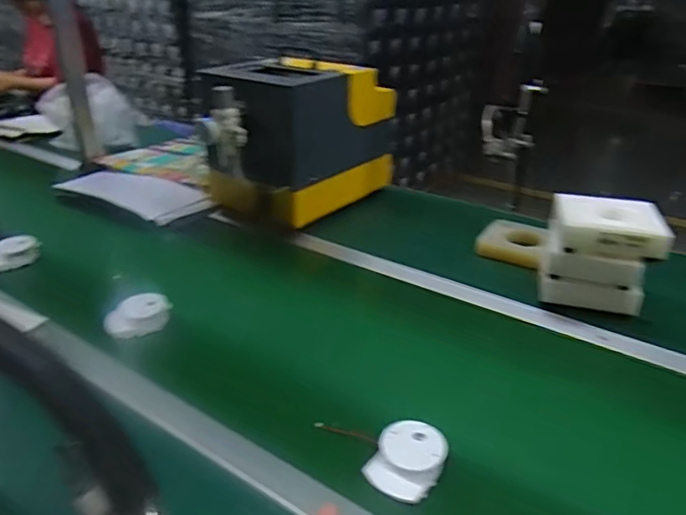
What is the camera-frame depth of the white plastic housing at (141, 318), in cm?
78.9
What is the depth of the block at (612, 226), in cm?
82.4
